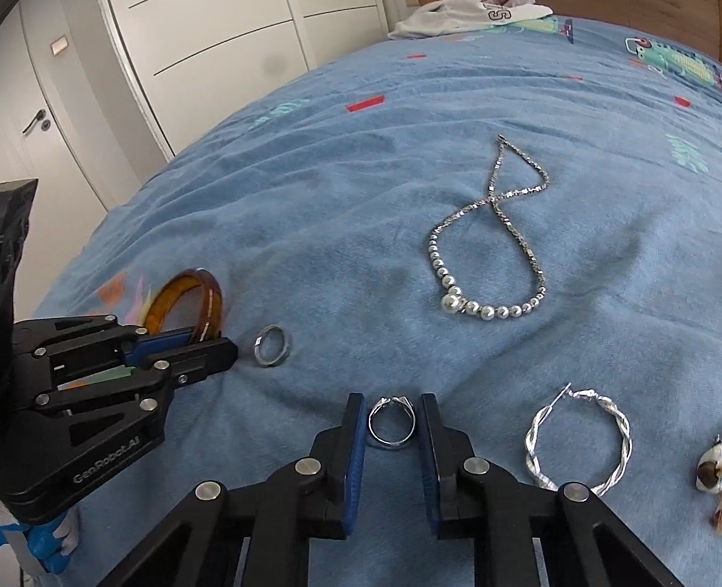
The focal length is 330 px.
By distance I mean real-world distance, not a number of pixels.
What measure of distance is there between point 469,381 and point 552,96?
1.144 ft

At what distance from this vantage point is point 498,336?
0.380ft

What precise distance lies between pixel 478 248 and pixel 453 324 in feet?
0.14

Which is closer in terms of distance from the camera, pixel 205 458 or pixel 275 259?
pixel 205 458

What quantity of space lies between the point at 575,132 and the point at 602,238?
145 mm

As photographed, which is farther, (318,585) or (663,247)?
(663,247)

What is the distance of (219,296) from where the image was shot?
0.17 meters

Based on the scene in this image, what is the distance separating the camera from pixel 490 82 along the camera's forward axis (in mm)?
322

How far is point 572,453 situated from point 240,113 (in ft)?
2.38

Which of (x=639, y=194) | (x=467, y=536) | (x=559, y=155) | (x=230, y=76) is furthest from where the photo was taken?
(x=230, y=76)

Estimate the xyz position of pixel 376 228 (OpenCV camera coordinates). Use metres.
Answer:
(0.008, -0.035, 0.173)

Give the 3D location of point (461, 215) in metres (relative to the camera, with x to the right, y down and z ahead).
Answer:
(0.052, -0.041, 0.163)

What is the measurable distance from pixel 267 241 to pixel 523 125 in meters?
0.21

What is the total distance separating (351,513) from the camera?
6.5 centimetres

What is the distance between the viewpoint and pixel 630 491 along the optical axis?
0.06 m

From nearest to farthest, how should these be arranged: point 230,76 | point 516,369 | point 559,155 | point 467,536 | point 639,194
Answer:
point 467,536 < point 516,369 < point 639,194 < point 559,155 < point 230,76

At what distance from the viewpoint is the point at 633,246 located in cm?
12.0

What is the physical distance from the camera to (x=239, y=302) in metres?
0.17

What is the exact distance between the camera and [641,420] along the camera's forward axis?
0.07 metres

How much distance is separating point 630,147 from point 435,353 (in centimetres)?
25.0

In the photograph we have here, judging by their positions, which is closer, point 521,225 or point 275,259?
point 521,225

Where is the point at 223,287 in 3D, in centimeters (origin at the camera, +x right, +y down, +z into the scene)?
(-8.2, -0.4, 18.4)

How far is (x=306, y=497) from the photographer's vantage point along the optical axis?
2.65 inches
